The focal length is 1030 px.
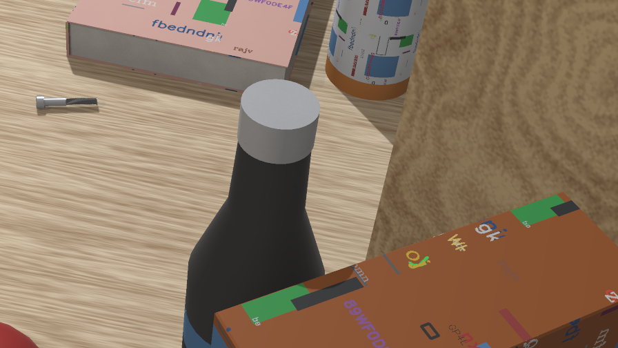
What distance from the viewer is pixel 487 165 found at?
51.0 cm

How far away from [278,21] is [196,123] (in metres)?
0.110

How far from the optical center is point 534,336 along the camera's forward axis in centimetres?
36.8

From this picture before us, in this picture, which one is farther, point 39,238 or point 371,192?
point 371,192

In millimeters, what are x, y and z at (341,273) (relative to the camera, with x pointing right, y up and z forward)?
(12, -37, 379)

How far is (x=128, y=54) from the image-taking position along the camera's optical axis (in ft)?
2.493

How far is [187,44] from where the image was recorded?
745 millimetres

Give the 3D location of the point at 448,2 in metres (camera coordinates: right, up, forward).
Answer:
(0.065, 0.080, 0.482)

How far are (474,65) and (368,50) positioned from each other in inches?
10.42

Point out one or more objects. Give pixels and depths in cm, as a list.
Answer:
- bottle (258, 210): 40.5 cm
- bolt (62, 101): 71.9 cm

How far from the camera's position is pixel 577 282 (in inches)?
15.40

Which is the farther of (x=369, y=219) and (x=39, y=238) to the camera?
(x=369, y=219)

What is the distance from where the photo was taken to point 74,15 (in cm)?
75.3

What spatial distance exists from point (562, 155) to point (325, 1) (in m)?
0.429

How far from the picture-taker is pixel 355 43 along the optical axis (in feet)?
2.456

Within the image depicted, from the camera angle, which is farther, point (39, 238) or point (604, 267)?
point (39, 238)

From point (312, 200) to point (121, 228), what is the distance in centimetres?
12.8

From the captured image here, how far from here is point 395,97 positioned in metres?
0.783
